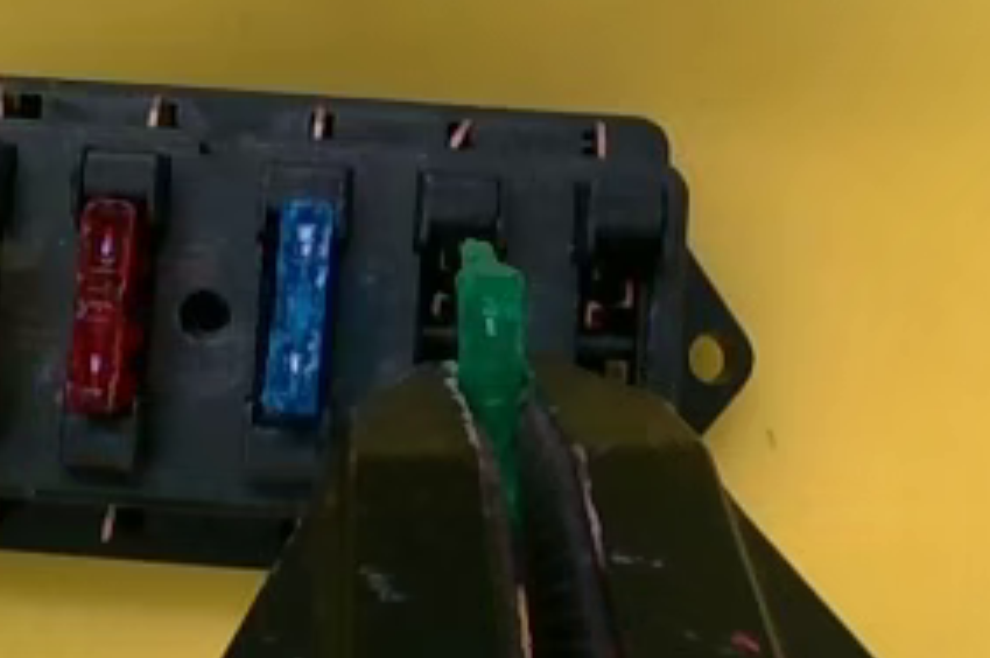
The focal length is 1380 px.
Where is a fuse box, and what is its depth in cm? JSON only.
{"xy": [36, 313], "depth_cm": 12.7}
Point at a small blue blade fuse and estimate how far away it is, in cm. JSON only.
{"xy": [292, 379], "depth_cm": 11.9}
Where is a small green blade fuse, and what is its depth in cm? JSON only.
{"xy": [495, 302], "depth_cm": 9.9}
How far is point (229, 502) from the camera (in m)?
0.126
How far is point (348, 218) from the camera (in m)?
0.125
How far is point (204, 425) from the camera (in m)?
0.126
